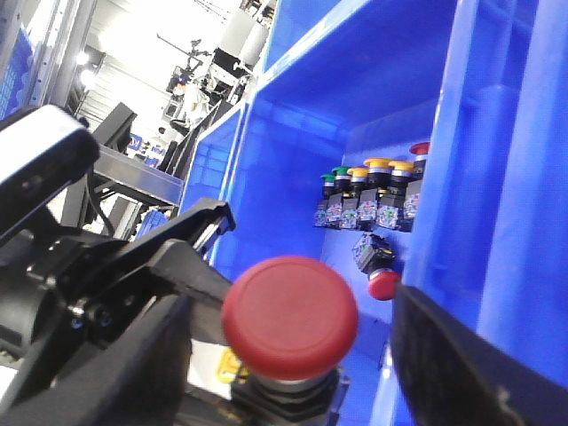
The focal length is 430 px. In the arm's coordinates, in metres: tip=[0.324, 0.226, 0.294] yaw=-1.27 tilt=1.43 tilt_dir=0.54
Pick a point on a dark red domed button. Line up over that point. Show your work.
Dark red domed button: at (288, 315)
Going straight down, the gripper lands at: (289, 321)
Error right in the picture: about 0.000 m
Error up in the picture: about 0.002 m
Picture right, in the arm's axes = (cos(yaw), sin(yaw)) = (cos(-1.27), sin(-1.27)) = (0.296, -0.955)
Picture up, in the arm's axes = (-sin(yaw), cos(yaw)) = (0.955, 0.296)
Move = error right * picture right + error up * picture up = 0.000 * (0.296, -0.955) + 0.002 * (0.955, 0.296) = (0.002, 0.001) m
New position = tip + move = (0.324, 0.226) + (0.002, 0.001) = (0.326, 0.227) m
Length of the move = sqrt(0.002^2 + 0.001^2) = 0.002 m
Lined up already (within 0.02 m)? 0.002 < 0.02, so yes
